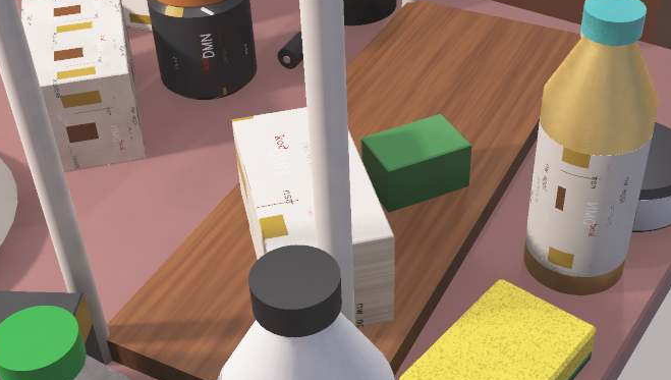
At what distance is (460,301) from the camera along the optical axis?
0.561 metres

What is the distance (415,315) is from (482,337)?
0.140ft

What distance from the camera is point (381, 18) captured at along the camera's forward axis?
82.1 cm

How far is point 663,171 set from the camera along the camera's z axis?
59.2 cm

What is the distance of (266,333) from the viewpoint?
0.317 meters

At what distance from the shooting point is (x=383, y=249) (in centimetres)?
49.2

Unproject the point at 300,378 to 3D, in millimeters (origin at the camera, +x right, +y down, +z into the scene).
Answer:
(-11, 62, 316)

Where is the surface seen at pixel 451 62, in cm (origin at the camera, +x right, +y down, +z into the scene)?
(8.9, -9.7, 73.3)

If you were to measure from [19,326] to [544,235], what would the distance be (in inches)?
12.42

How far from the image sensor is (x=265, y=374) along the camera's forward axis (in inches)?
12.57

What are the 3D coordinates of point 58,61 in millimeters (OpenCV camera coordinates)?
(-187, -87, 650)

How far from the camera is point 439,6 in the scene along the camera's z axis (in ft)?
2.630

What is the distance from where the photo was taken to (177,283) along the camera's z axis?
557mm

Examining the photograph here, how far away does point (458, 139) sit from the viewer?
599mm
